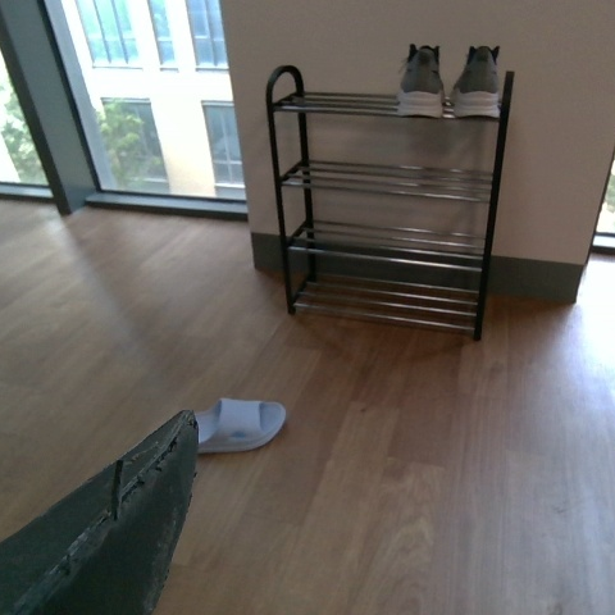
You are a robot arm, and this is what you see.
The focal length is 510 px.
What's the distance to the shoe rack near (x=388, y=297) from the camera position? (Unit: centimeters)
128.0 centimeters
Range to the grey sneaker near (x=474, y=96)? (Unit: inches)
37.0 inches
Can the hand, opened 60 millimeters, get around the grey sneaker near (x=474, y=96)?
no
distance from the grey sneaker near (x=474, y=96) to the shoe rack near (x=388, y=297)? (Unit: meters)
0.517 meters
